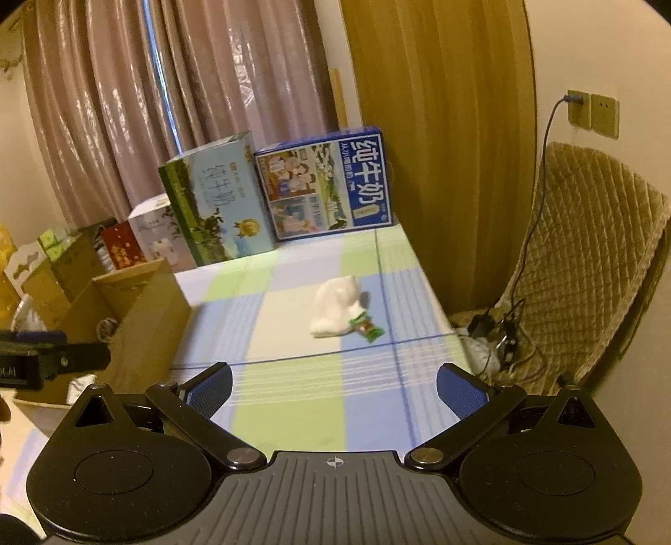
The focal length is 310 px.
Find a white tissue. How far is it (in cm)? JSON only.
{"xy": [336, 303], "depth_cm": 47.8}
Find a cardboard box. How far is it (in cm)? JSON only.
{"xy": [213, 190], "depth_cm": 62.3}
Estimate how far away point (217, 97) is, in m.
1.260
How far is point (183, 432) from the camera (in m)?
0.063
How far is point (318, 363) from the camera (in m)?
0.438
